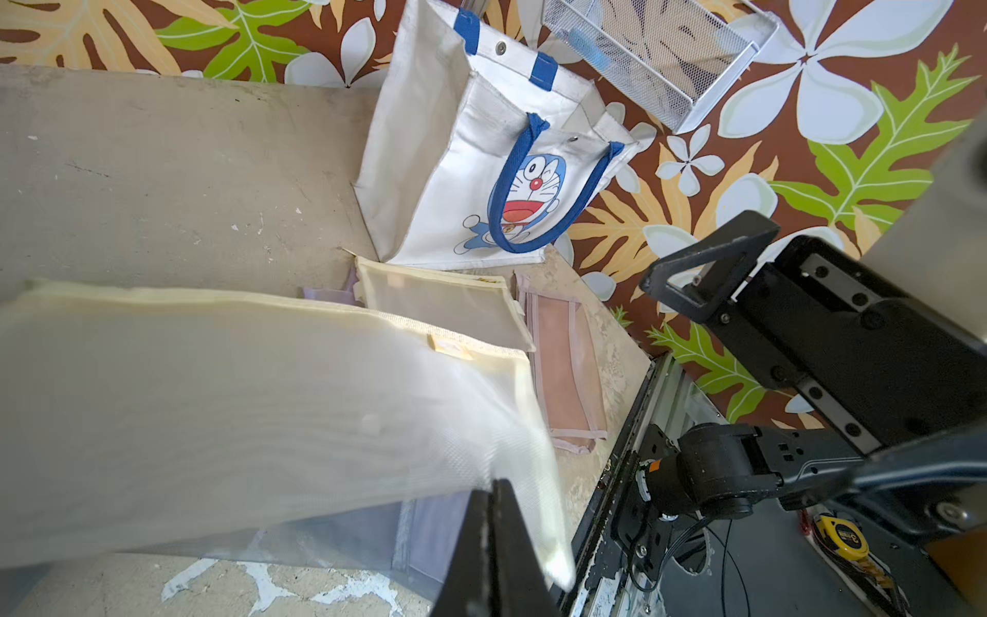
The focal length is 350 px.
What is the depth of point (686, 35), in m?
0.52
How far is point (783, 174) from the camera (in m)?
0.51
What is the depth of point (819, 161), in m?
0.48
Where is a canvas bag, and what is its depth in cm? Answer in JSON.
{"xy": [498, 140], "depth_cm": 34.7}
